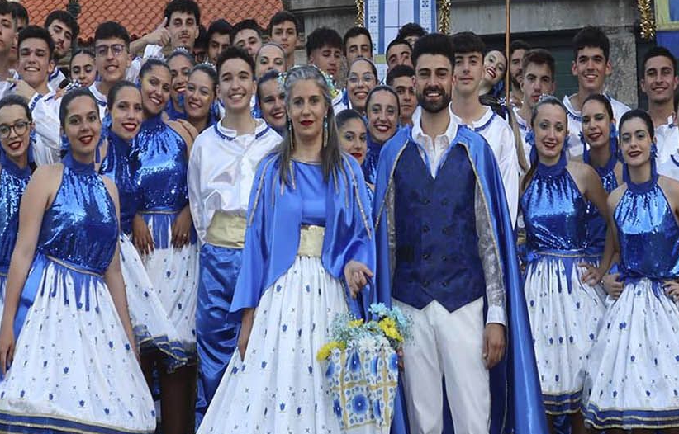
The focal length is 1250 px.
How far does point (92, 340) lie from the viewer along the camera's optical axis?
208 inches

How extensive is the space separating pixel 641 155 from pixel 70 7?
8.91 m

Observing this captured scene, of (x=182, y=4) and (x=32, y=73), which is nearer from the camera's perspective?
(x=32, y=73)

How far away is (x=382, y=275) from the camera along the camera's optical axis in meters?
4.99

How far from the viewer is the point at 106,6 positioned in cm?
2252

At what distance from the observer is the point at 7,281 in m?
5.35

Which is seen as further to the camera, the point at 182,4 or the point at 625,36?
the point at 625,36

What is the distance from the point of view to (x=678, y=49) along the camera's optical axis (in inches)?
533

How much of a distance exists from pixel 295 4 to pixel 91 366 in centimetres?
973

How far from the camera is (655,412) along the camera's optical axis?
17.5 feet

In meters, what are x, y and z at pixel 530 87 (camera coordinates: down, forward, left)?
(-0.73, 7.01, -1.08)

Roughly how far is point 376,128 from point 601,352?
1.62 metres

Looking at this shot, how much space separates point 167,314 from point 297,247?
140 centimetres

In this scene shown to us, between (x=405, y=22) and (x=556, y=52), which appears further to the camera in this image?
(x=556, y=52)

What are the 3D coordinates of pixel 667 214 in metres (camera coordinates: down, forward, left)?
(-0.01, 5.63, -1.49)

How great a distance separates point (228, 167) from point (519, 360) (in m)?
1.83

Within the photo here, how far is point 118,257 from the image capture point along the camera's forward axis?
557cm

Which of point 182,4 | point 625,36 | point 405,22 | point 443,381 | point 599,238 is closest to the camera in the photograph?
point 443,381

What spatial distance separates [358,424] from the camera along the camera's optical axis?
183 inches

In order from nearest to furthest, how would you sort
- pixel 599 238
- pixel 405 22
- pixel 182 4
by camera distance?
1. pixel 599 238
2. pixel 182 4
3. pixel 405 22

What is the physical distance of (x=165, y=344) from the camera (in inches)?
235

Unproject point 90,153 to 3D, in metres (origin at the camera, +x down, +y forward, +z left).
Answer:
(-0.28, 5.53, 1.09)

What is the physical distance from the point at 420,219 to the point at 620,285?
1.31m
